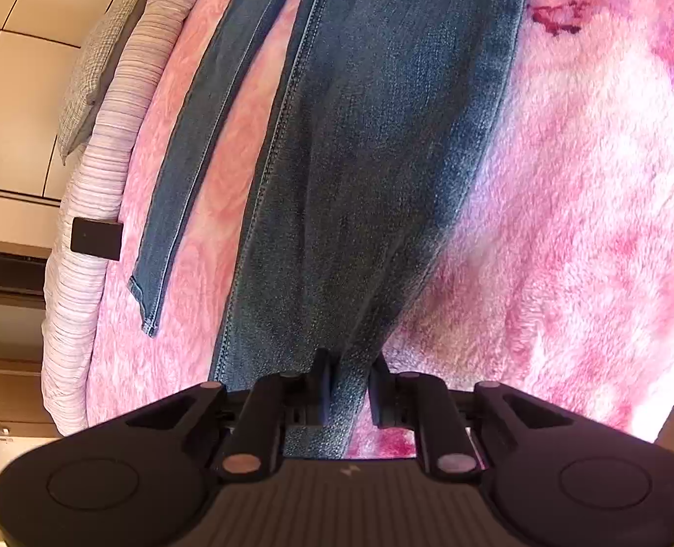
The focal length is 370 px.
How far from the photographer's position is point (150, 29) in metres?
0.56

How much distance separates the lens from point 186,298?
0.36 meters

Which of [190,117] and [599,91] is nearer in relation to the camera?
[599,91]

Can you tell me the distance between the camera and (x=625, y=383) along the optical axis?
0.09m

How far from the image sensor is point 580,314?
10.7cm

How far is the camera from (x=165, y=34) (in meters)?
0.58

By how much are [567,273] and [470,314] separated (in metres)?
0.04

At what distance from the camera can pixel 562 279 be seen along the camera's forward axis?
113 mm

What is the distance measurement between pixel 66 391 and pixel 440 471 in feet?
3.38

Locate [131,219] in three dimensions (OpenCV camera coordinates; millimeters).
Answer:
(-369, -96, 585)

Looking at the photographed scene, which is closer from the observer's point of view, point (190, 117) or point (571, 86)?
point (571, 86)

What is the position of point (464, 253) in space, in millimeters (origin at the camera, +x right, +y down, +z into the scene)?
(51, -8, 140)

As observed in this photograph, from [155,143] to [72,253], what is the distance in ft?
1.13

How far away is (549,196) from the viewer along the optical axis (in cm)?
11.8

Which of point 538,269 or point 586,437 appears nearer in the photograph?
point 586,437

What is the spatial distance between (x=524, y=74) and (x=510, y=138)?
0.101ft

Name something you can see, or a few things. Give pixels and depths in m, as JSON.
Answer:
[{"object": "pale pink ribbed cover", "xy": [101, 164], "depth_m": 0.636}, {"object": "grey checked pillow", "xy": [94, 70], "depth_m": 0.567}, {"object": "fluffy pink floral blanket", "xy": [578, 203], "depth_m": 0.109}]

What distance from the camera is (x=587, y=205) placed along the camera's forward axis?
0.11 m
